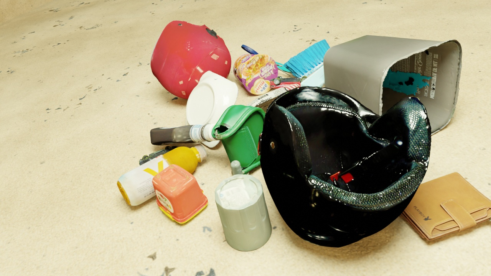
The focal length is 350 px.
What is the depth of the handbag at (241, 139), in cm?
72.2
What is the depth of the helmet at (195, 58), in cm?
96.3
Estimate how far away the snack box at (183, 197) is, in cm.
66.7
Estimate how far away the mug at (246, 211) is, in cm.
60.2
